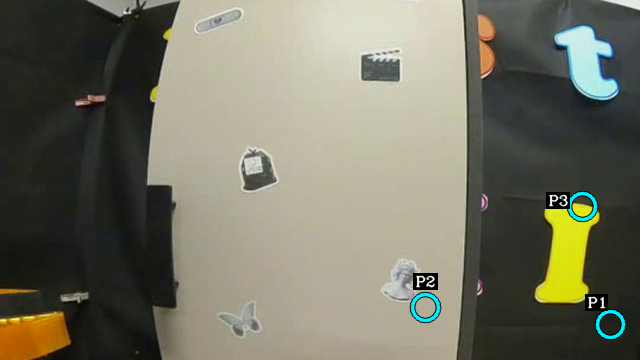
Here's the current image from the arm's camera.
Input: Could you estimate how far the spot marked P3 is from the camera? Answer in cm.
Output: 79.5 cm from the camera.
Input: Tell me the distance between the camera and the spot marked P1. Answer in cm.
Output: Looks like 72.8 cm.
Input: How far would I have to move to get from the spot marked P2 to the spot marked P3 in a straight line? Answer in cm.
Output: Around 72.6 cm.
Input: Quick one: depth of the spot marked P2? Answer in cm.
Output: Approximately 33.8 cm.
